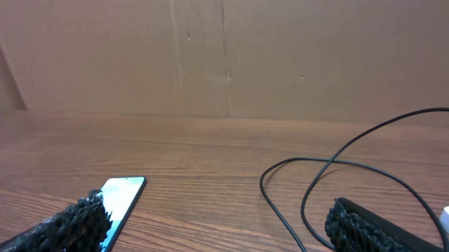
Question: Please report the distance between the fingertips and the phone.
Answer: Approximately 353 millimetres.

